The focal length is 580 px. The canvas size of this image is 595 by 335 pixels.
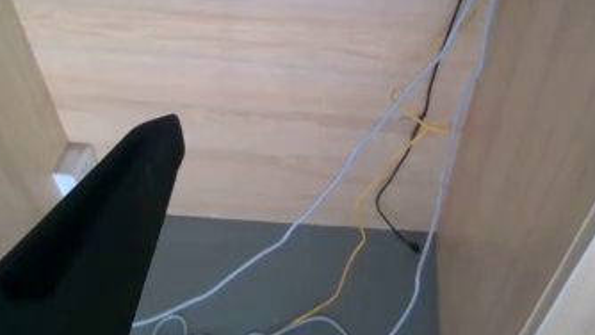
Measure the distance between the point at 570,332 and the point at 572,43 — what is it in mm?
285

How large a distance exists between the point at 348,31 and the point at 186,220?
0.592 metres

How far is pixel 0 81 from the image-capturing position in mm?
964

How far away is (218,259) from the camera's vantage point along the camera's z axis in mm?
1244

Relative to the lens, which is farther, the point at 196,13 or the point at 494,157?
the point at 196,13

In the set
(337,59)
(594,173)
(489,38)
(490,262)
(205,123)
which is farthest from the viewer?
(205,123)

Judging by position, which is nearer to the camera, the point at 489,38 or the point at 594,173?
the point at 594,173

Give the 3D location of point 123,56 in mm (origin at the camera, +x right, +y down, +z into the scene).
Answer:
(-279, -182, 1024)

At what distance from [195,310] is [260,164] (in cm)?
30.4

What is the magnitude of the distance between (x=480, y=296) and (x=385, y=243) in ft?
1.397

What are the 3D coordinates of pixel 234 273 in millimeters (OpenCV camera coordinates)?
(-119, 212, 1223)

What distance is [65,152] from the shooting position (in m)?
1.167

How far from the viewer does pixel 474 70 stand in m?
0.925

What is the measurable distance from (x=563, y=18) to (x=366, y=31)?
39.3 centimetres

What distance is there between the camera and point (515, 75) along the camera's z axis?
0.718 metres

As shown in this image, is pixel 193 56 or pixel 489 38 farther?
pixel 193 56

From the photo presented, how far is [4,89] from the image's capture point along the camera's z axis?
97.6 cm

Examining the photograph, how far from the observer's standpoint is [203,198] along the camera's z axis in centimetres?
127.5

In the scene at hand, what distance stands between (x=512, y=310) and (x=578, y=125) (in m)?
0.257

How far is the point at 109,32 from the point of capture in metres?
0.994

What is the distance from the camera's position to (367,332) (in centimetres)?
112.7

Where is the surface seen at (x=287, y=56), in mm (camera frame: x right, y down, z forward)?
(-11, -179, 976)

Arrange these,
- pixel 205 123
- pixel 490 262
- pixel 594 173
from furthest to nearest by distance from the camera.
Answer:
pixel 205 123 > pixel 490 262 > pixel 594 173
